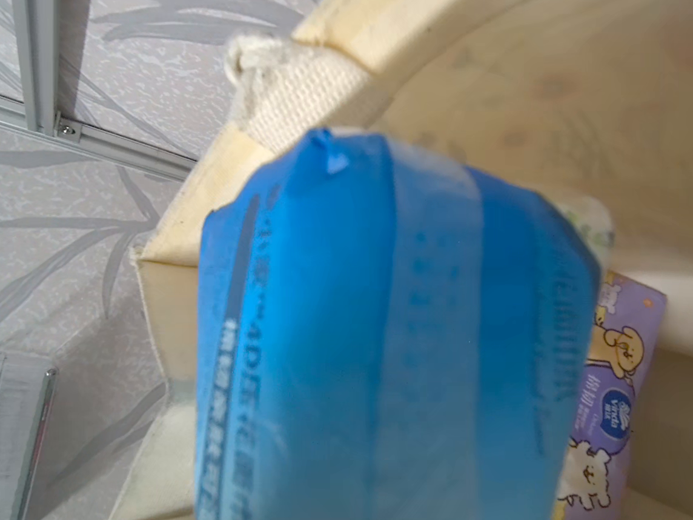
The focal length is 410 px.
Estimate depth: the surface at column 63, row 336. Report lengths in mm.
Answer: 599
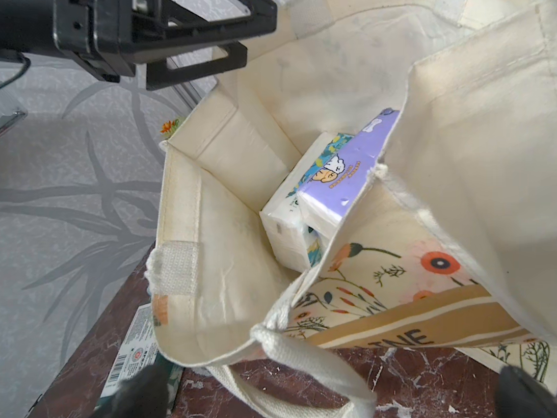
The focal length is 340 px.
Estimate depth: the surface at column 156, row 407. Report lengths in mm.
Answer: 99
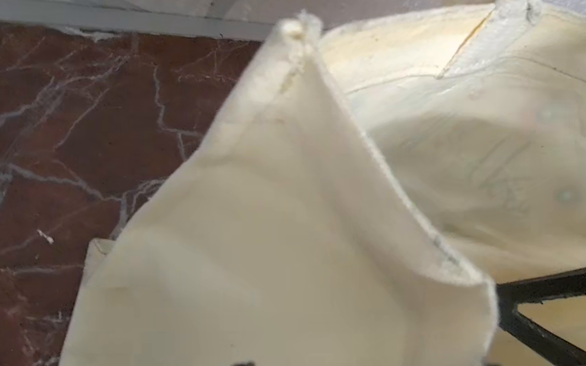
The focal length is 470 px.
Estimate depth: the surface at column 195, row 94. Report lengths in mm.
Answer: 419
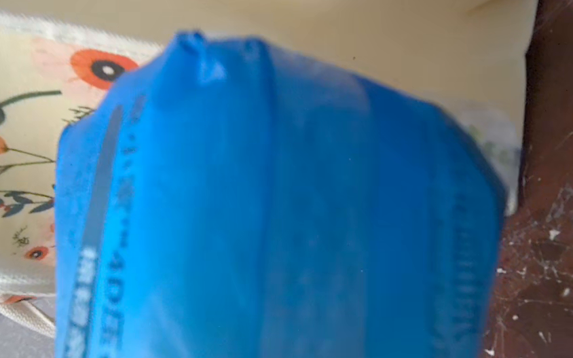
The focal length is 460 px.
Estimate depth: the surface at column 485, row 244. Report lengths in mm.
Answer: 70
